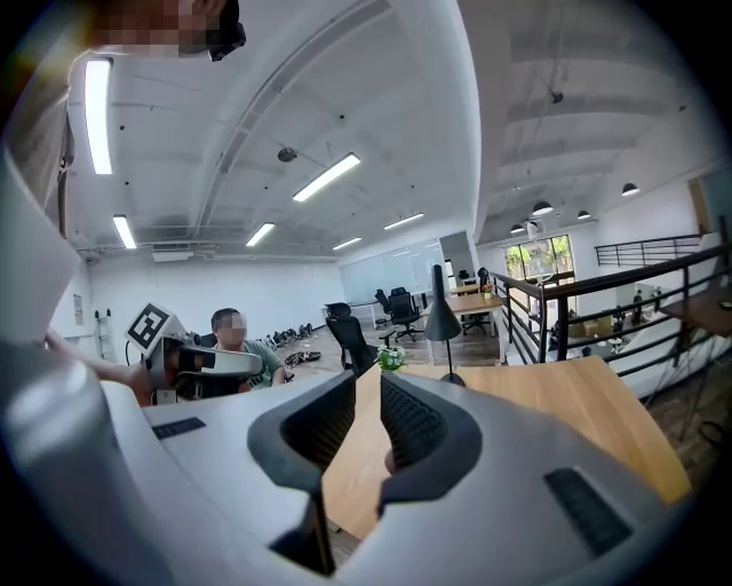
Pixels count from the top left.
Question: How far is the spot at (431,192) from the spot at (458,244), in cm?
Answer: approx. 176.8 cm

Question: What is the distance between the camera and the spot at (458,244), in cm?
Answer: approx. 494.4 cm

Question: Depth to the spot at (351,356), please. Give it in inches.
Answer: approx. 66.9 in

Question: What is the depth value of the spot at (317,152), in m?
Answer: approx. 2.396 m

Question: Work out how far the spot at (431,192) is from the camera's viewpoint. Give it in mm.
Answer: approx. 4522 mm

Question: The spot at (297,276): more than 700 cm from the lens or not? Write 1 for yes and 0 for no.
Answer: 0

